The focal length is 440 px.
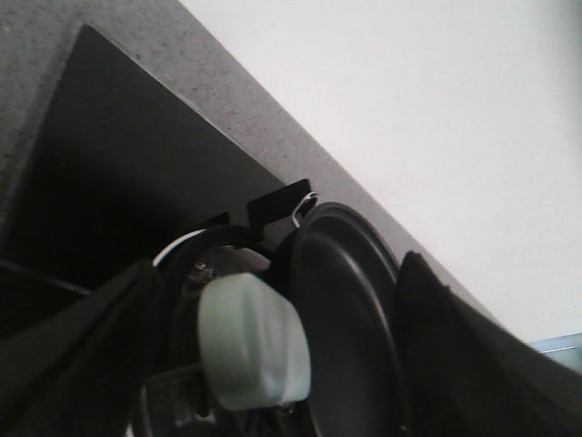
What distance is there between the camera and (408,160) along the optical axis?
20.62 inches

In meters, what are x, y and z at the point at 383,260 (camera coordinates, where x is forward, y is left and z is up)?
(0.302, -0.062, -0.042)

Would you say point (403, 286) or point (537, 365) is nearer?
point (537, 365)

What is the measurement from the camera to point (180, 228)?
10.96 inches

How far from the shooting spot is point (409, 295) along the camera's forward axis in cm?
10.8

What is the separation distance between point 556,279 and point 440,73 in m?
0.562

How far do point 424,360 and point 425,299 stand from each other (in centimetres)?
1.3

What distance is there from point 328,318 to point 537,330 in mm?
974

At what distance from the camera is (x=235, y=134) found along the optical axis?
1.232 ft

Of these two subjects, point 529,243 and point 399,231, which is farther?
point 529,243

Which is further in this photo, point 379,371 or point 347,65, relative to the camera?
point 347,65

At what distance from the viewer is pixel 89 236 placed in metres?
0.223

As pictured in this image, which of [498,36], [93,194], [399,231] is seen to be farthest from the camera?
[399,231]

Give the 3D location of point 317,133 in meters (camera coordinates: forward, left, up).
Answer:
(0.488, -0.029, 0.071)

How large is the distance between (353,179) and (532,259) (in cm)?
37.6

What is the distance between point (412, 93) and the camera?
43.8 centimetres

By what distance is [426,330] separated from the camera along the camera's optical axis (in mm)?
98

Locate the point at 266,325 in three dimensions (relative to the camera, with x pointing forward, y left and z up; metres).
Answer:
(0.128, 0.007, -0.036)

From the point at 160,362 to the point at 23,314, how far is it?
62 mm

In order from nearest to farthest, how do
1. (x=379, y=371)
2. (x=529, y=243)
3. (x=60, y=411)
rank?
(x=60, y=411) → (x=379, y=371) → (x=529, y=243)

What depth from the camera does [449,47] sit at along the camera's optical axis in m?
0.396

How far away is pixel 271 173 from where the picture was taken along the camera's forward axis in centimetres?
39.8

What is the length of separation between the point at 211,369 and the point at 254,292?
0.023 meters
